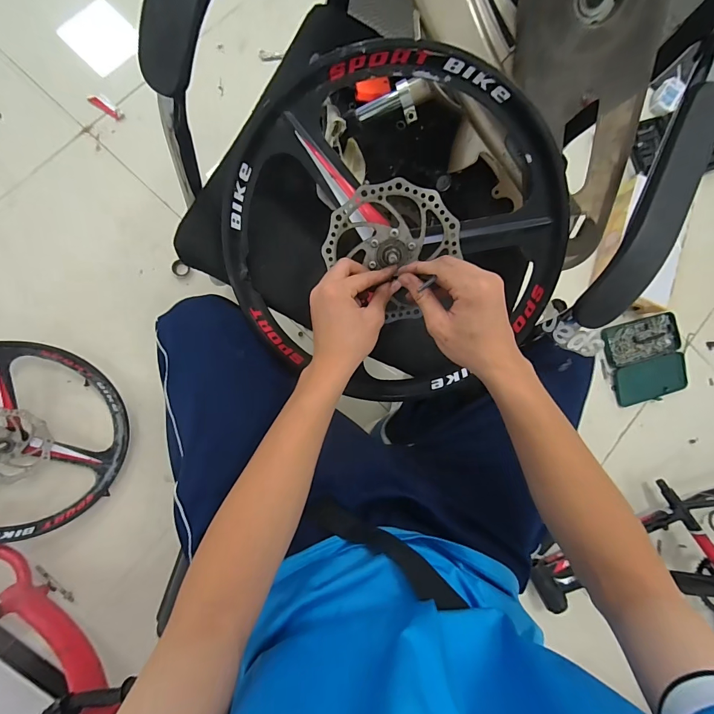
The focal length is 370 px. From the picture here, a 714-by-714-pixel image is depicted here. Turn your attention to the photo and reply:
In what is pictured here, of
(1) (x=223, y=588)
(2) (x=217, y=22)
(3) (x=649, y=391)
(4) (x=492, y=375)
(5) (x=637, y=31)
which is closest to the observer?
(1) (x=223, y=588)

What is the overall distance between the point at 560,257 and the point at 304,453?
14.85 inches

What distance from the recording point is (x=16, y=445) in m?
0.754

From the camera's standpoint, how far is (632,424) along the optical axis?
1126 mm

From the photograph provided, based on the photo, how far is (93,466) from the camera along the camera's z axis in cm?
84.4

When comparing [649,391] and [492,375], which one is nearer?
[492,375]

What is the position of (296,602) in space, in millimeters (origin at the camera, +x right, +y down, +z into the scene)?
(-59, 240, 361)

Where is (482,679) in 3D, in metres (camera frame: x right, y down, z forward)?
(0.095, 0.244, 0.280)

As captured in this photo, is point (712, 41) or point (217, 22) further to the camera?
point (217, 22)

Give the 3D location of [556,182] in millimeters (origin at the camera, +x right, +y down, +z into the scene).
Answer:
(225, -197, 418)

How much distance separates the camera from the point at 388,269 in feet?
1.323

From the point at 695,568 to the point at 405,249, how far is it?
4.372 ft

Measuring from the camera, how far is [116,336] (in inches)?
34.62

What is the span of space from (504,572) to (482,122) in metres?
0.539

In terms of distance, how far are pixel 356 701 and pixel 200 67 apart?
122.3 cm

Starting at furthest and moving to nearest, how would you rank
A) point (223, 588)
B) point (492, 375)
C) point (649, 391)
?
point (649, 391) > point (492, 375) > point (223, 588)

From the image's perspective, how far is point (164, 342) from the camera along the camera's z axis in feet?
1.553

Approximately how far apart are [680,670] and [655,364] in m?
1.137

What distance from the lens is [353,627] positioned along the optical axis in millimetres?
325

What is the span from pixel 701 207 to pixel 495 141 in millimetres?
1495

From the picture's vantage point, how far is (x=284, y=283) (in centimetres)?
51.1

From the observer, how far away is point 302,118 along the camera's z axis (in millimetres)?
413

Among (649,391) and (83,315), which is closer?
(83,315)
